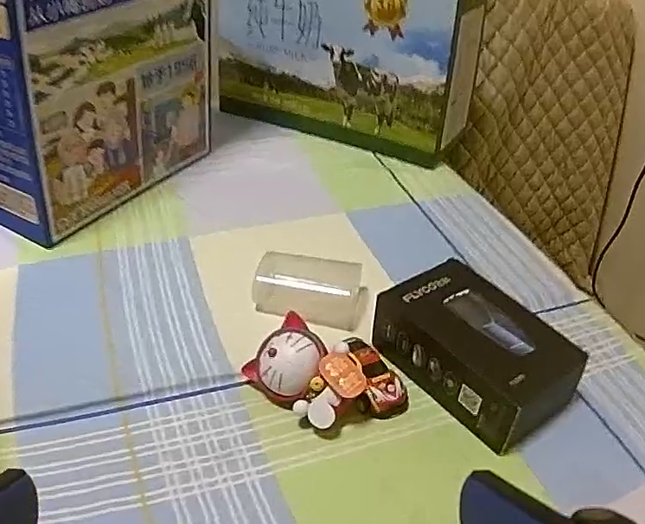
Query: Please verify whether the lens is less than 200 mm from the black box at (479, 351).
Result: no
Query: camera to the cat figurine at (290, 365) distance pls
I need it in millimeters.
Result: approx. 379 mm
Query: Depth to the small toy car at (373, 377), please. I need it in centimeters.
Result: approx. 40 cm
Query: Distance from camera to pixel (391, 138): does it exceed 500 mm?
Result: yes
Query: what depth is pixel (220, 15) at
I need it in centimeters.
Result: approx. 69 cm
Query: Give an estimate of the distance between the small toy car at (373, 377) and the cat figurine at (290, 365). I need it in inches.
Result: approx. 2 in
